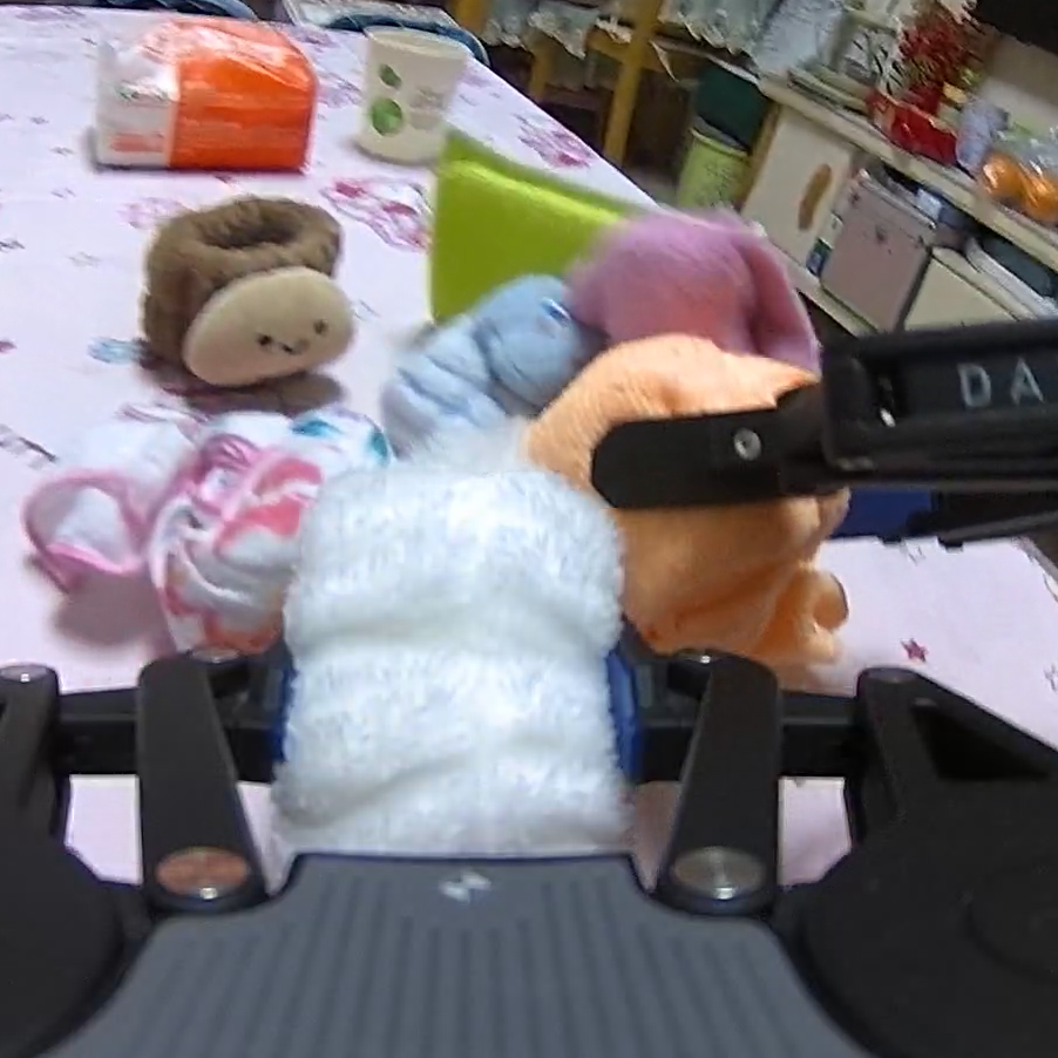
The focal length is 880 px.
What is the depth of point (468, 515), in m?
0.12
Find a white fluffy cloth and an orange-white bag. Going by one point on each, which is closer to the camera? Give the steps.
White fluffy cloth: pixel (452, 607), depth ~ 10.8 cm
Orange-white bag: pixel (204, 94), depth ~ 41.4 cm
Depths: 10.8 < 41.4
Closer: white fluffy cloth
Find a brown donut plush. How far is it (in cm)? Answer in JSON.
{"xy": [243, 300], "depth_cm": 25.9}
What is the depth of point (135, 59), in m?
0.40
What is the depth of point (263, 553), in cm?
17.1
